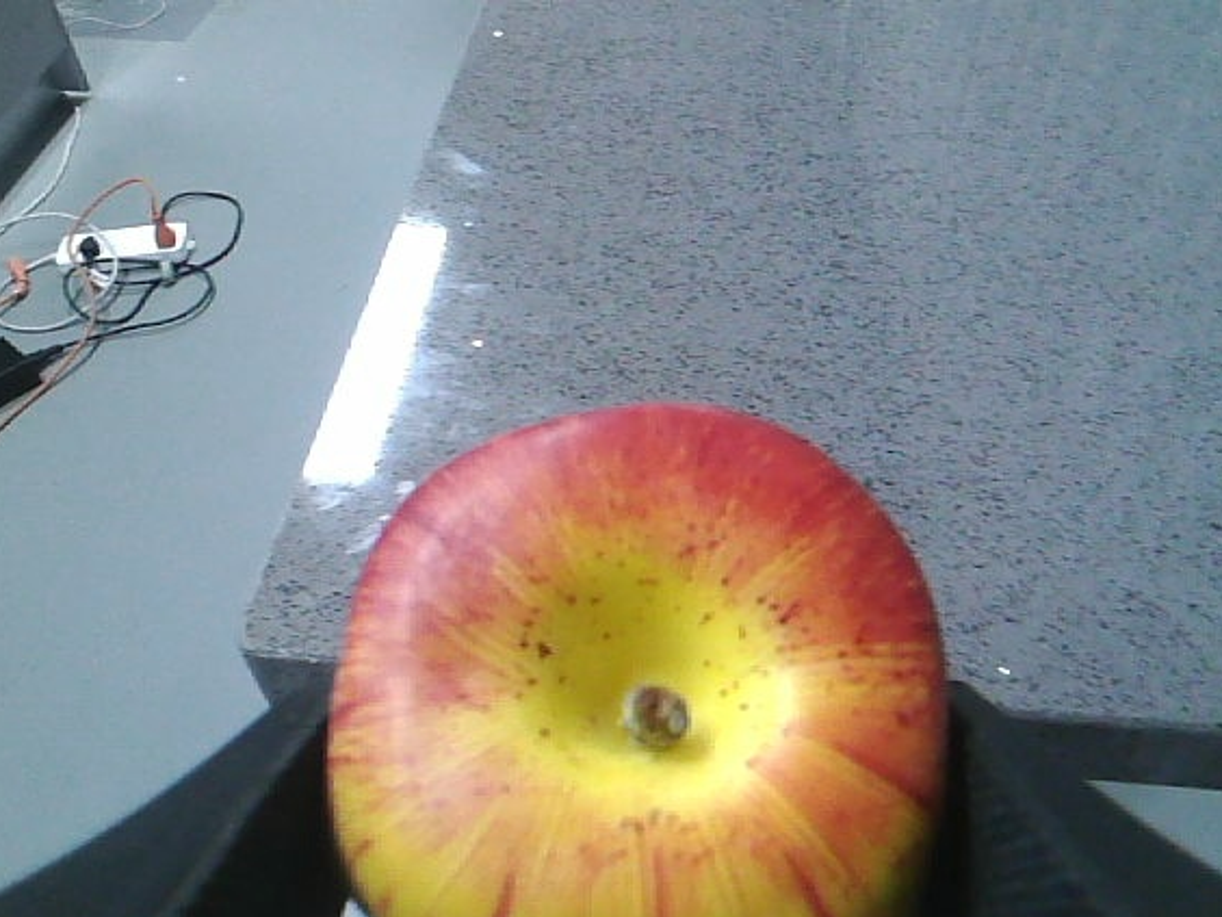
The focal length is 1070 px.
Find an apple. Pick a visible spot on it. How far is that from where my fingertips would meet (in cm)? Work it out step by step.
Where the fingertips would meet: pixel (642, 754), depth ≈ 12.0 cm
Apple: pixel (638, 725), depth ≈ 9.8 cm
Ahead = object depth - fingertip depth = 9.8 - 12.0 = -2.2 cm
Right of the fingertips ≈ 0.0 cm
Down from the fingertips ≈ -0.8 cm
Straight-line distance = sqrt(ahead^2 + right^2 + down^2) = sqrt((-2.2)^2 + 0.0^2 + (-0.8)^2) = 2.3 cm
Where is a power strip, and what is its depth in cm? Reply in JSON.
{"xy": [128, 243], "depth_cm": 187.9}
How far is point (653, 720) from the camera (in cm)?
9.9
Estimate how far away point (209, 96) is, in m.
2.283
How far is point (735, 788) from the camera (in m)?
0.096
